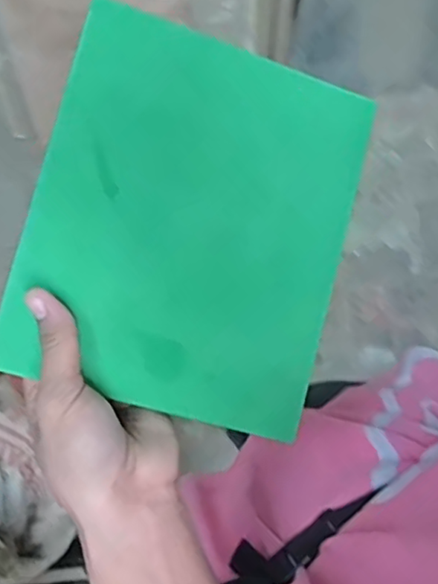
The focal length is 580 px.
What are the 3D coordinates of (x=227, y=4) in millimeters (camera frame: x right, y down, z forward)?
(17, -648, 1320)

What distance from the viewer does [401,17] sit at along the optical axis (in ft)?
4.61

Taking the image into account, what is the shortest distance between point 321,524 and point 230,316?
0.19 metres

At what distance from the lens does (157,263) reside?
1.005 ft

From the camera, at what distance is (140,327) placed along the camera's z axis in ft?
0.99

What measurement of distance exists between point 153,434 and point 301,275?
0.12 m

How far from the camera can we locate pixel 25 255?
28.6 cm

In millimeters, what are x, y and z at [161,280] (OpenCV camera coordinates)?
(-31, -6, 308)

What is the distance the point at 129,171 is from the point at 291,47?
1.27m

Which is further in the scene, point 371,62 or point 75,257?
point 371,62

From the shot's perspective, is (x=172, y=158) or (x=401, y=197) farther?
(x=401, y=197)

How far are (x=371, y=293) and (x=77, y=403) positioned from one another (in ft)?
4.32

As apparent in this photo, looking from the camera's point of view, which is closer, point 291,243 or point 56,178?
point 56,178

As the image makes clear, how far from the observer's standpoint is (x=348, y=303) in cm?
151.7

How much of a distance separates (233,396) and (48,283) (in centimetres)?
11.6

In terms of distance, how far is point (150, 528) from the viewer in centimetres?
26.5

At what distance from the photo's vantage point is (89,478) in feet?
0.86

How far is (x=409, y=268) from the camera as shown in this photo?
4.865ft

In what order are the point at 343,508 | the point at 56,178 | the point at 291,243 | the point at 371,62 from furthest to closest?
the point at 371,62 → the point at 343,508 → the point at 291,243 → the point at 56,178

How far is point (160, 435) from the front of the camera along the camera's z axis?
28.8 centimetres

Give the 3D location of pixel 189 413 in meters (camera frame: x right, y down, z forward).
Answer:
(-0.016, 0.065, 0.308)

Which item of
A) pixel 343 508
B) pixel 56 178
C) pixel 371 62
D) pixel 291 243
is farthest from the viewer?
pixel 371 62

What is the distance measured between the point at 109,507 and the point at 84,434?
3.5cm
